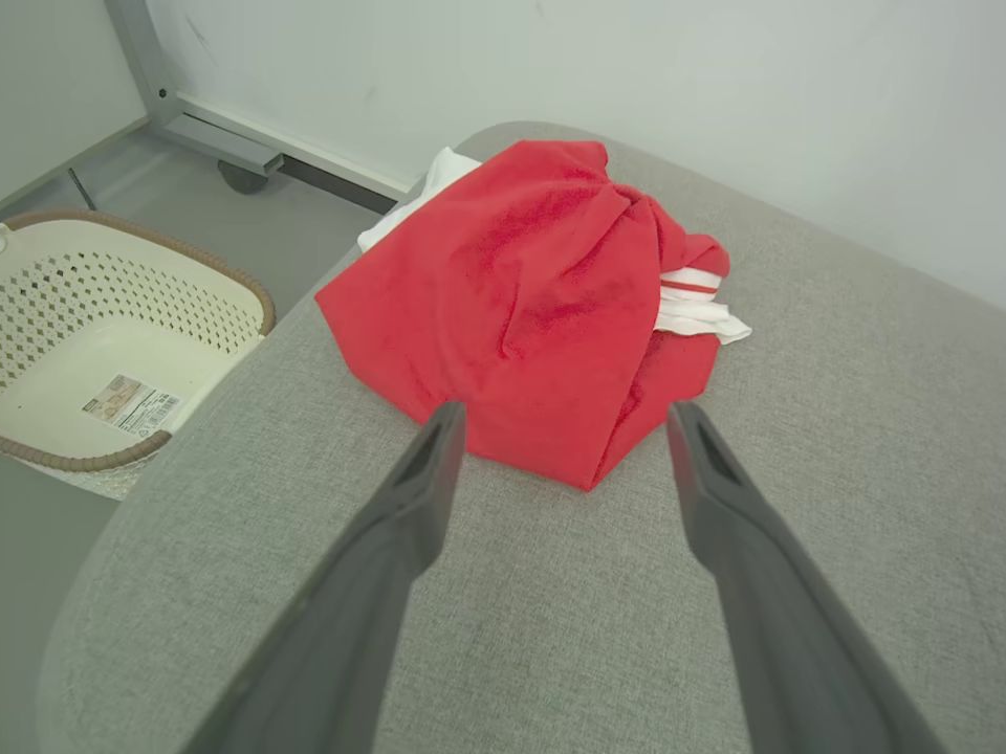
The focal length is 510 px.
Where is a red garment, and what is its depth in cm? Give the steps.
Location: (490, 312)
Edge pixels: (420, 421), (660, 208)
Apparent size = √((660 − 420)² + (421 − 208)²) = 321 px
Actual size ≈ 15.0 cm
Distance from the camera = focal length × actual size ÷ apparent size = 510 × 15.0 ÷ 321 = 23.8 cm
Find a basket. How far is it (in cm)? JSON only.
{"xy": [66, 349], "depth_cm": 53.5}
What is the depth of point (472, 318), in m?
0.222
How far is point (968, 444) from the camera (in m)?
0.278
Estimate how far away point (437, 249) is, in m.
0.227
